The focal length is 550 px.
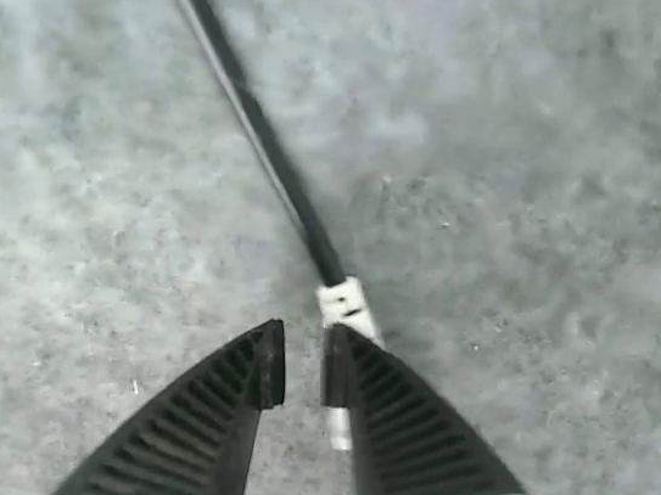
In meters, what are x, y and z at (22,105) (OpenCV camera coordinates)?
(-0.064, -0.030, 0.115)

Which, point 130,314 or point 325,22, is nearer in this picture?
point 325,22

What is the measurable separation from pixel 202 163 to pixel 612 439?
0.413ft

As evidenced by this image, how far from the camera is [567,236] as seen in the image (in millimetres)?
126

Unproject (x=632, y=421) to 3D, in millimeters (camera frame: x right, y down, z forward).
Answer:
(79, 45, 143)

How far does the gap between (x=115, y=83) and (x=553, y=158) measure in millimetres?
94

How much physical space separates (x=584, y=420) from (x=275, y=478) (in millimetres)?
83

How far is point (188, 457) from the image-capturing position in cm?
8.7

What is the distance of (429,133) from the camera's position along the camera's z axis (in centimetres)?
11.8

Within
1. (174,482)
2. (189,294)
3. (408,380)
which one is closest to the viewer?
(174,482)

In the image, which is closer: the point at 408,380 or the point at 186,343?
the point at 408,380

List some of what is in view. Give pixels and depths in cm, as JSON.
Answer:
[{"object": "small white plug", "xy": [346, 308], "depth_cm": 12.8}]

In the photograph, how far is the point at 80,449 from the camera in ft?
0.47

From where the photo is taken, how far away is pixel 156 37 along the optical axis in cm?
11.1

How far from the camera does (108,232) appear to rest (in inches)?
4.90

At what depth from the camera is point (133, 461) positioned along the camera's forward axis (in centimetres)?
8.4

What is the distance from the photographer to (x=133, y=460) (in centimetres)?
8.5

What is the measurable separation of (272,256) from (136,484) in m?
0.06
